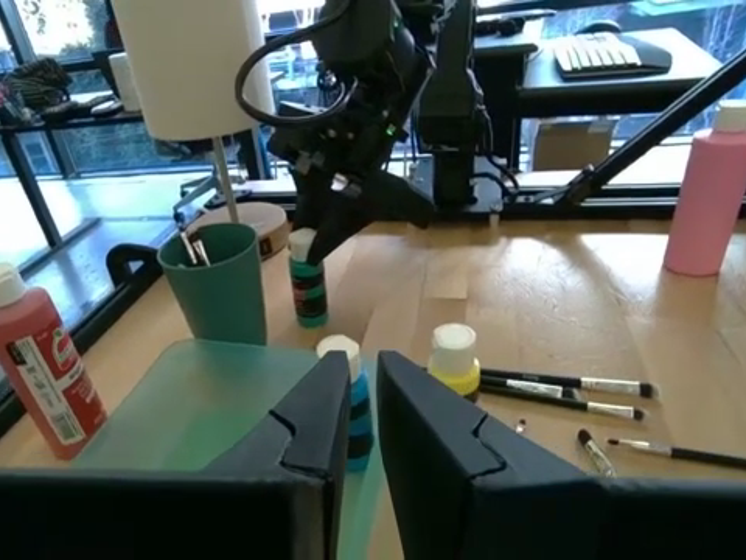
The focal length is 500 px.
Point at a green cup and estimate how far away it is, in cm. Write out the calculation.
Location: (219, 288)
Edges: (173, 291), (261, 282)
Size in the image = √((261 - 173)² + (291 - 282)²) = 88 px
True size ≈ 7.3 cm
Distance = focal length · true size / size in the image = 500 · 7.3 / 88 = 41.5 cm
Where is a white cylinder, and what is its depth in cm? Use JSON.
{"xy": [191, 39], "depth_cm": 51.6}
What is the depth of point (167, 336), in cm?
53.5
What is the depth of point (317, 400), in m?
0.08
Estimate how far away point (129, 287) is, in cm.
60.9
